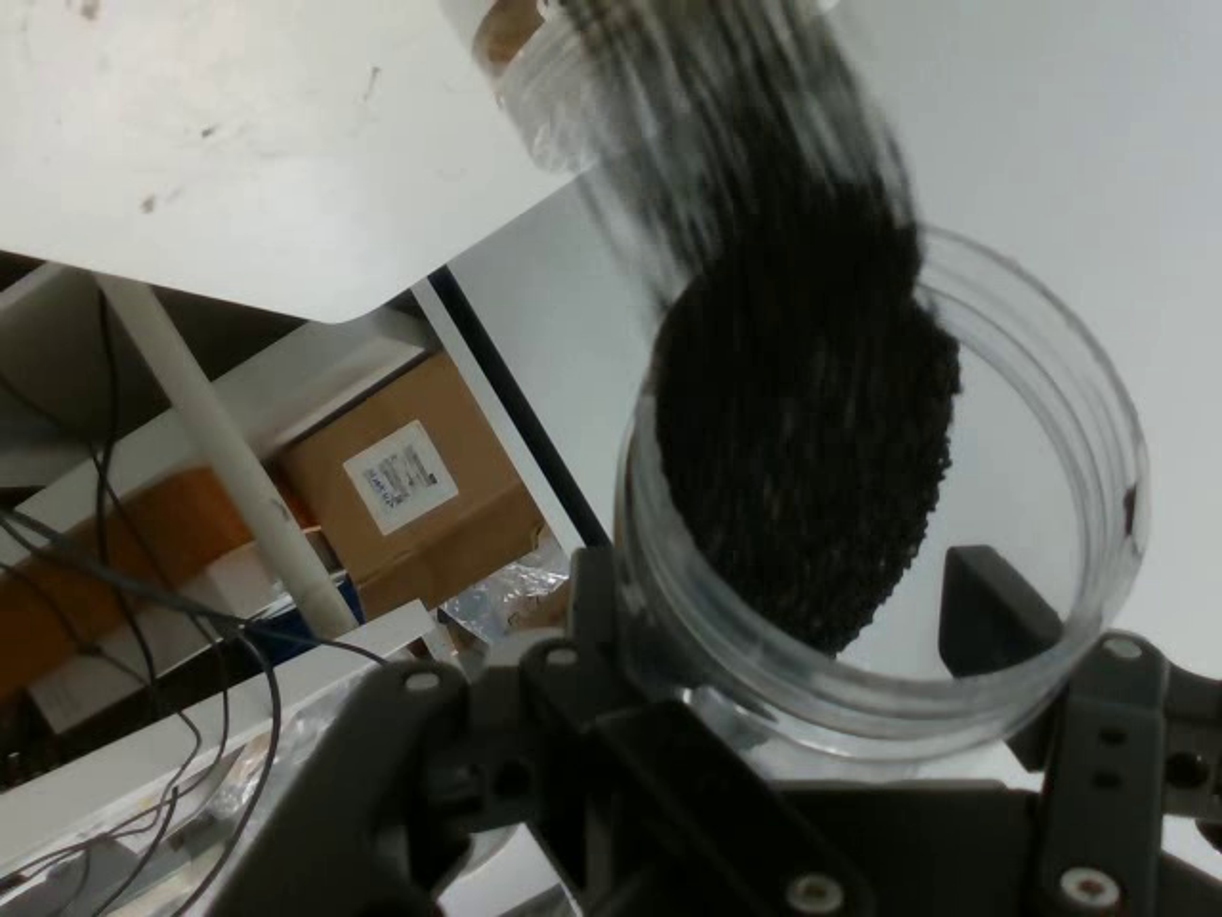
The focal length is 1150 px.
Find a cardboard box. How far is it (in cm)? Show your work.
Pixel: (392, 488)
Opposite edges: (360, 405), (465, 585)
Size in the image = √((465 - 360)² + (585 - 405)²) = 208 px
Actual size ≈ 22.6 cm
Depth = focal length · actual size / size in the image = 1150 · 22.6 / 208 = 125.0 cm
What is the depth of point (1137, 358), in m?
0.768
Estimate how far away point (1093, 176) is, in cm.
75.4
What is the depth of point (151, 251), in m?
0.502
